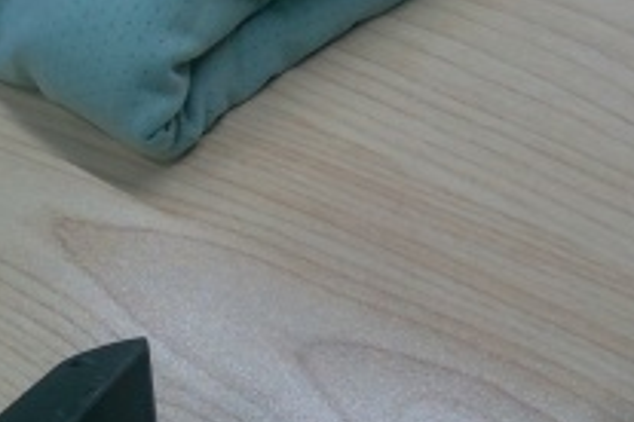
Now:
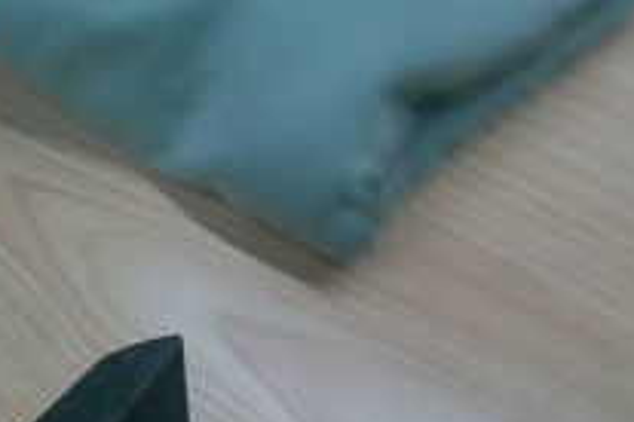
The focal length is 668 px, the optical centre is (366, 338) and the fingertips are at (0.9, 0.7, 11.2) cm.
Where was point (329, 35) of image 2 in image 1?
out of view
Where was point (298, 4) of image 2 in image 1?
out of view
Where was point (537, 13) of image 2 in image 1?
out of view
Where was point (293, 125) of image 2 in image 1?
[101, 0]
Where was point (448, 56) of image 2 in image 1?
out of view
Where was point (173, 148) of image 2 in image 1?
out of view
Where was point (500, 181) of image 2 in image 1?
[363, 72]
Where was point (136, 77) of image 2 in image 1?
out of view
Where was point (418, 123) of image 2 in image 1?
[250, 10]
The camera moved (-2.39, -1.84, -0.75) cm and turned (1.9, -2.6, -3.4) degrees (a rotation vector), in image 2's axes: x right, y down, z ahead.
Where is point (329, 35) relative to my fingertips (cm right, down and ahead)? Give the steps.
In image 1: out of view, so can't triangulate
Estimated depth ≈ 13.8 cm
Right of the camera = (x - centre x) × depth / focal length = (329 - 366) × 13.8 / 668 = -0.8 cm
Down from the camera = (y - centre y) × depth / focal length = (35 - 338) × 13.8 / 668 = -6.3 cm
Offset = (right, down, depth) - fingertips = (-0.8, -6.3, 13.8) - (0.9, 0.7, 11.2) = (-1.7, -7.0, 2.6) cm
Between the fingers? no
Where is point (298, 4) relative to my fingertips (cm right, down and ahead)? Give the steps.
In image 1: out of view, so can't triangulate
Estimated depth ≈ 14.1 cm
Right of the camera = (x - centre x) × depth / focal length = (298 - 366) × 14.1 / 668 = -1.4 cm
Down from the camera = (y - centre y) × depth / focal length = (4 - 338) × 14.1 / 668 = -7.0 cm
Offset = (right, down, depth) - fingertips = (-1.4, -7.0, 14.1) - (0.9, 0.7, 11.2) = (-2.3, -7.7, 2.9) cm
Between the fingers? no
